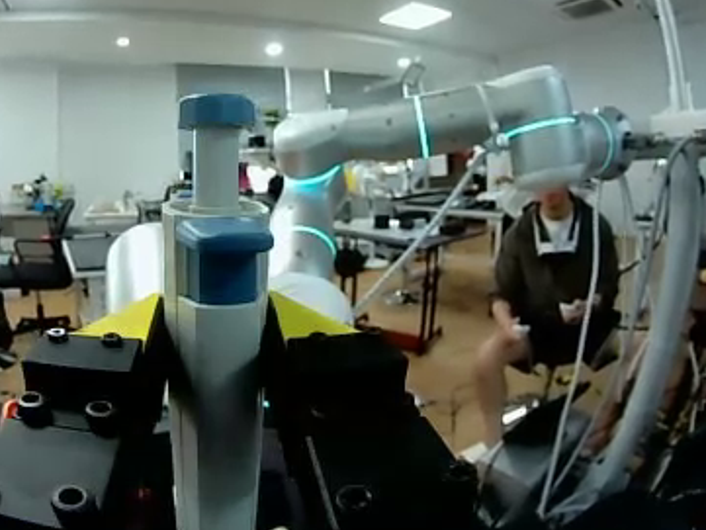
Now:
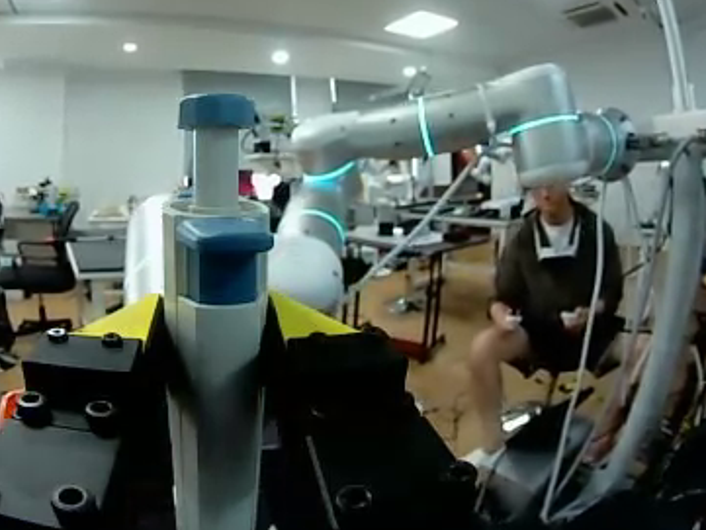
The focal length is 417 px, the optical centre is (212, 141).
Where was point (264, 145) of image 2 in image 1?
[259, 140]
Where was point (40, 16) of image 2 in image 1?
[32, 13]
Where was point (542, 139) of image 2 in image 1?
[539, 142]
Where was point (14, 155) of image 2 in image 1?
[9, 152]
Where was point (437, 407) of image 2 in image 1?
[434, 401]
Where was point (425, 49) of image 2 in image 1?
[419, 41]
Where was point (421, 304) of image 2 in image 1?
[418, 296]
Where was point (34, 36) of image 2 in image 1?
[27, 32]
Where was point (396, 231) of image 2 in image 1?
[392, 224]
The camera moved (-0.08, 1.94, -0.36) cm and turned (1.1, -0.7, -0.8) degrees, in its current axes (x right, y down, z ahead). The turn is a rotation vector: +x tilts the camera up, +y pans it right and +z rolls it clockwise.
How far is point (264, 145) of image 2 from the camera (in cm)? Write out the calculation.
In image 1: (259, 140)
Lens distortion: small
Without the rotation = (259, 140) rotated by (-1.1, 0.7, 0.8) degrees = (264, 149)
Parallax in y = 149 - 145 = 4 px, too small to triangulate
Depth ≈ 248.7 cm
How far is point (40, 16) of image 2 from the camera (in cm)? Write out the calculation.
In image 1: (32, 13)
Lens distortion: too large to triangulate
Depth ≈ 352.2 cm
